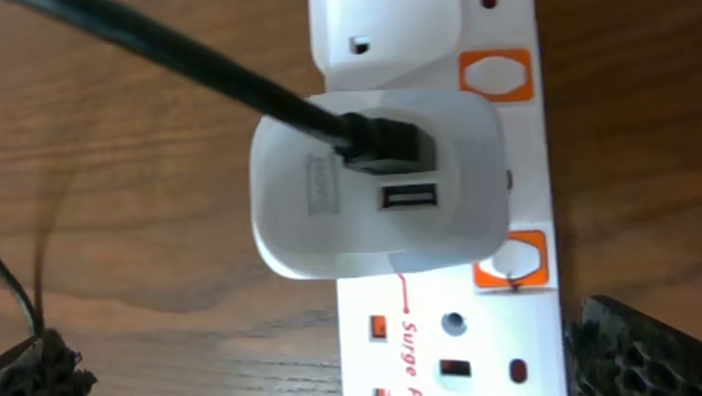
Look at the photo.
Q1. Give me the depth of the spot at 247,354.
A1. 197 millimeters

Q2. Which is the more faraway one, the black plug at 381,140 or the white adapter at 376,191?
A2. the white adapter

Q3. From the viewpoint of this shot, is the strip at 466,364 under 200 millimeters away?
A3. yes

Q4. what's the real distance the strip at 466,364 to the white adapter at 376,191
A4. 64 millimeters

